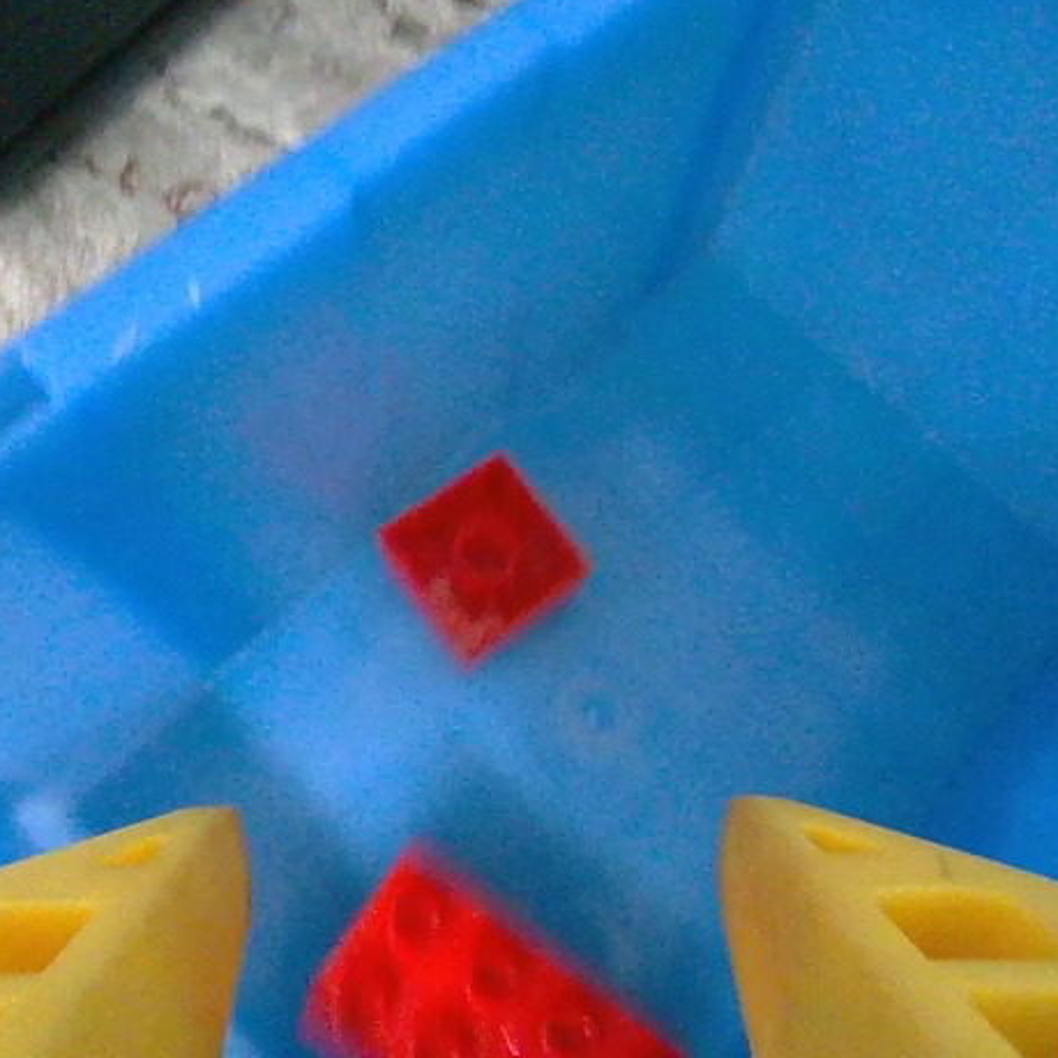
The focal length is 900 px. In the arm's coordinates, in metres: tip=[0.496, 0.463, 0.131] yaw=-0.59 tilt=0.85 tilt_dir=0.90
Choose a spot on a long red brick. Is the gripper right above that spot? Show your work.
Long red brick: at (473, 990)
Spot straight below the gripper: (447, 870)
Offset right in the picture ~ 0.003 m
Offset up in the picture ~ -0.019 m
Picture right, in the arm's axes = (cos(yaw), sin(yaw)) = (cos(-0.59), sin(-0.59)) = (0.831, -0.556)
Picture up, in the arm's axes = (-sin(yaw), cos(yaw)) = (0.556, 0.831)
Move = offset right * picture right + offset up * picture up = 0.003 * (0.831, -0.556) + (-0.019) * (0.556, 0.831) = (-0.008, -0.017) m
Goal = tip + move = (0.496, 0.463) + (-0.008, -0.017) = (0.488, 0.446) m
Length of the move = sqrt((-0.008)**2 + (-0.017)**2) = 0.019 m
Lined up (within 0.02 m)? 0.019 < 0.02, so yes
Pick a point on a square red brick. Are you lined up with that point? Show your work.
Square red brick: at (482, 556)
Spot straight below the gripper: (447, 870)
Offset right in the picture ~ 0.007 m
Offset up in the picture ~ 0.059 m
Picture right, in the arm's axes = (cos(yaw), sin(yaw)) = (cos(-0.59), sin(-0.59)) = (0.831, -0.556)
Picture up, in the arm's axes = (-sin(yaw), cos(yaw)) = (0.556, 0.831)
Move = offset right * picture right + offset up * picture up = 0.007 * (0.831, -0.556) + 0.059 * (0.556, 0.831) = (0.039, 0.045) m
Goal = tip + move = (0.496, 0.463) + (0.039, 0.045) = (0.535, 0.508) m
Length of the move = sqrt(0.039**2 + 0.045**2) = 0.060 m
Lined up (within 0.02 m)? 0.060 >= 0.02, so no
